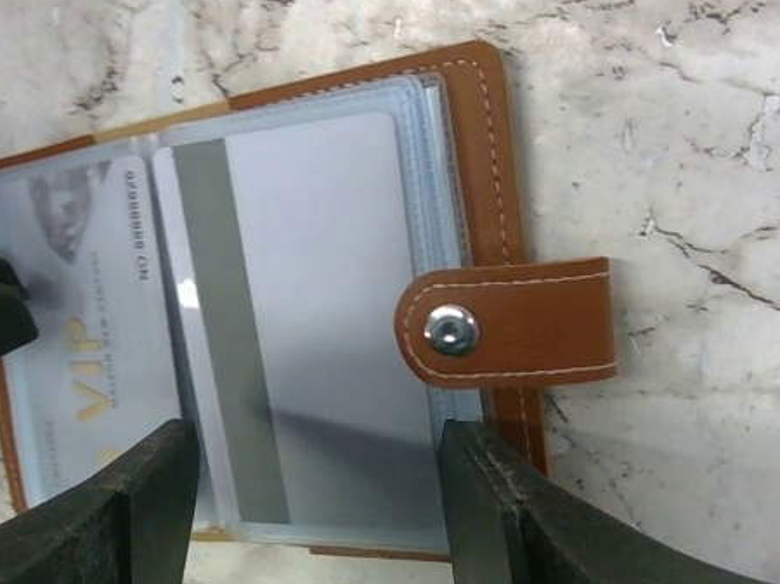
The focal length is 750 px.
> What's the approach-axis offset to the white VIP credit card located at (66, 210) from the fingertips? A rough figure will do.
7 cm.
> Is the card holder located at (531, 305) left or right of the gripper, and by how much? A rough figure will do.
Right by 4 cm.
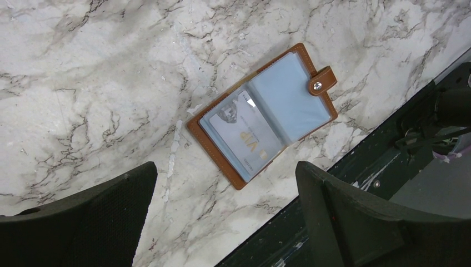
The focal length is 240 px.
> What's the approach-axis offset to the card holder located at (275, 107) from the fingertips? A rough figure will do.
12 cm.
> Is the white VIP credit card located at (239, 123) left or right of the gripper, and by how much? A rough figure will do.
Right by 1 cm.
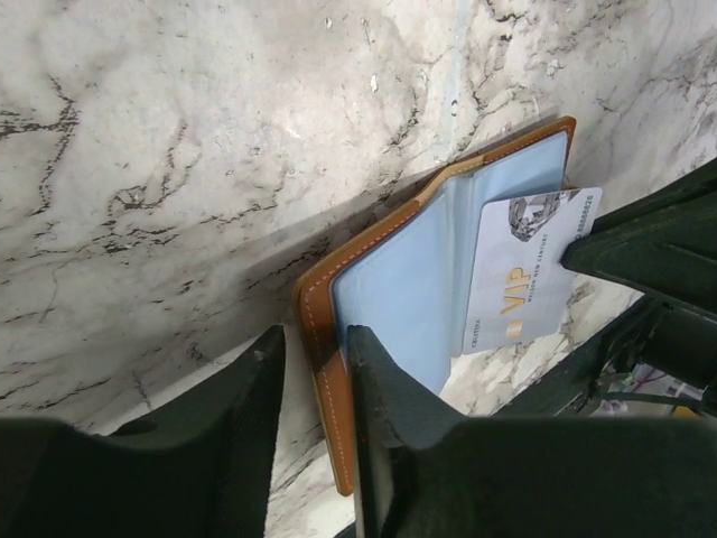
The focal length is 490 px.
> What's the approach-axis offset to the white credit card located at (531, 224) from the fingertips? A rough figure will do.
7 cm.
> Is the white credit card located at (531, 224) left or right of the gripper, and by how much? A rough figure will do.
Right by 9 cm.
